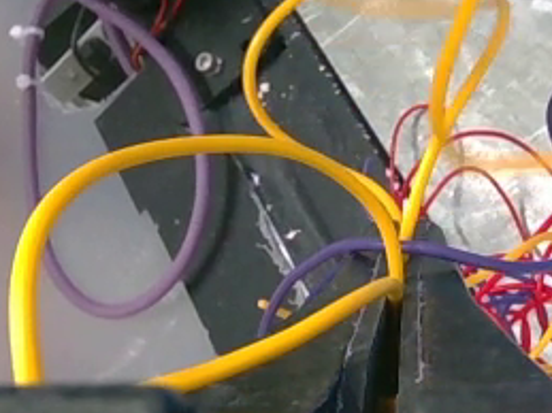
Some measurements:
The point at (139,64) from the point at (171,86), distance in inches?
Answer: 1.1 inches.
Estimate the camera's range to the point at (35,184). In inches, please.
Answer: 19.4 inches.
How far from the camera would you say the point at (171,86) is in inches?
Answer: 17.5 inches.
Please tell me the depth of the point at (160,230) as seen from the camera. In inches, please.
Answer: 17.1 inches.
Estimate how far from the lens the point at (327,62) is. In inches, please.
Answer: 15.6 inches.
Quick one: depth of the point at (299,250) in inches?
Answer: 15.2 inches.
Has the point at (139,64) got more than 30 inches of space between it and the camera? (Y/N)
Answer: N.
